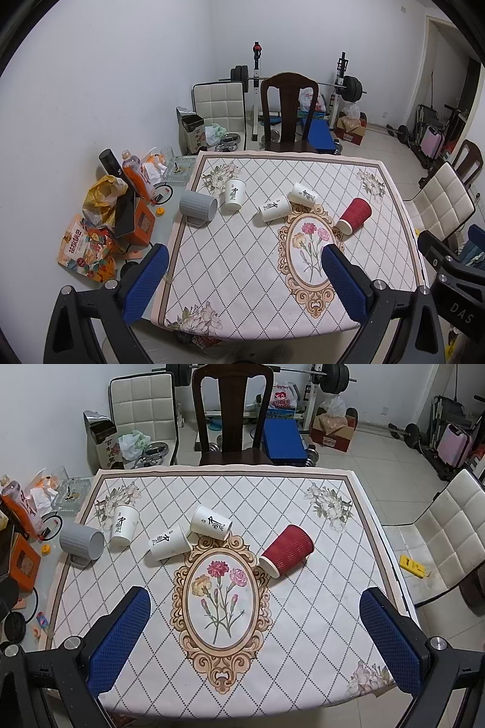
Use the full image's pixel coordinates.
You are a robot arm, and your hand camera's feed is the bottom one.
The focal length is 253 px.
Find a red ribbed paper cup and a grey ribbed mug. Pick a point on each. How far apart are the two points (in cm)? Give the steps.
Red ribbed paper cup: at (287, 551), depth ≈ 55.0 cm
Grey ribbed mug: at (81, 542), depth ≈ 50.3 cm
Offset across the image ≈ 48.9 cm
Depth offset = 55.0 − 50.3 = 4.7 cm
Distance = √(offset across the image² + depth offset²) = √(48.9² + 4.7²) = 49.1 cm
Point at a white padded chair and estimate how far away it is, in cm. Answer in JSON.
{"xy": [457, 533], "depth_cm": 86.4}
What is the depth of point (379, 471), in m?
2.141
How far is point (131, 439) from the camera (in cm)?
124.5
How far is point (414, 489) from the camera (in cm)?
205.4
